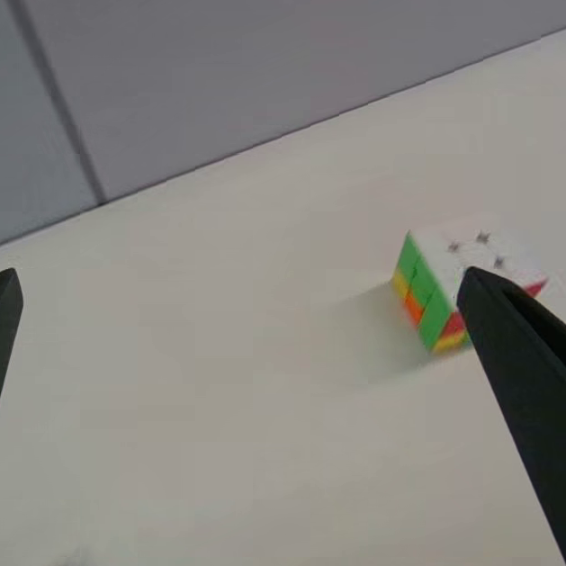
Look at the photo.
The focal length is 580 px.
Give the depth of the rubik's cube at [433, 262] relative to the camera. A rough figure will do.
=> The rubik's cube at [433, 262] sits about 32 cm away.
